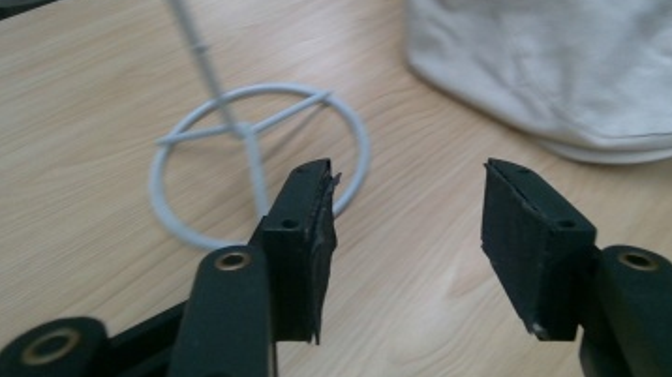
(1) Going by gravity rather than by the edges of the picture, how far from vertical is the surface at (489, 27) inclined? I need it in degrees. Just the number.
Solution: 48
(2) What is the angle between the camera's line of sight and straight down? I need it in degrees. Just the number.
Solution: 36
